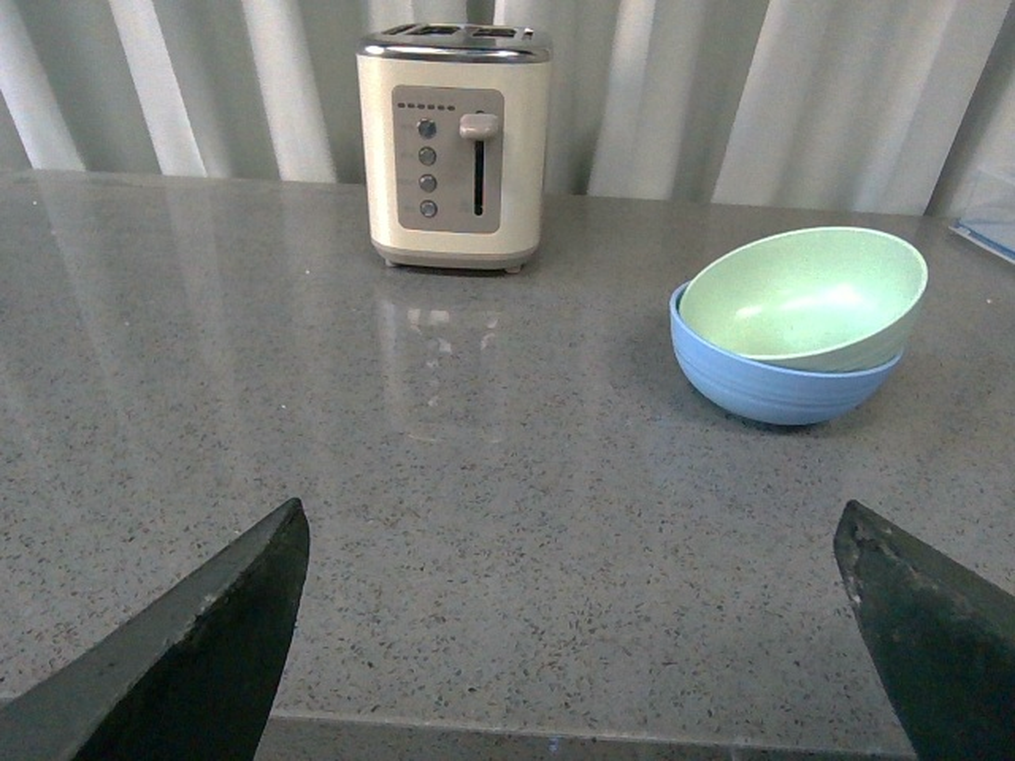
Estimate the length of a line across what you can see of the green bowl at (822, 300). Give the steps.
Real size ≈ 13.4 cm
Edge pixels: (686, 288), (919, 305)
Size in the image = √((919 - 686)² + (305 - 288)²) = 234 px
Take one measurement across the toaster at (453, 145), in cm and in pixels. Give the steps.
Real size ≈ 14.3 cm
Edge pixels: (364, 141), (544, 150)
Size in the image = √((544 - 364)² + (150 - 141)²) = 180 px
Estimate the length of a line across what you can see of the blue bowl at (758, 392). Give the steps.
Real size ≈ 11.0 cm
Edge pixels: (673, 336), (864, 399)
Size in the image = √((864 - 673)² + (399 - 336)²) = 201 px
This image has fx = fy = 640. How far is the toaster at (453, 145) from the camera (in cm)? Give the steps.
Depth = focal length × real size / size in the image = 640 × 14.3 / 180 = 50.8 cm
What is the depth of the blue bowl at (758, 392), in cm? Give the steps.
Depth = focal length × real size / size in the image = 640 × 11.0 / 201 = 35.0 cm
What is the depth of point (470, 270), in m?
0.569
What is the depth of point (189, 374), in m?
0.411
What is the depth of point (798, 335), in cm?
42.6
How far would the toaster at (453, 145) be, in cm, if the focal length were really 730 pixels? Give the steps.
Depth = focal length × real size / size in the image = 730 × 14.3 / 180 = 58.0 cm
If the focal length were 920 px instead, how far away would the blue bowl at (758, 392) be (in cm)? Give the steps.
Depth = focal length × real size / size in the image = 920 × 11.0 / 201 = 50.3 cm
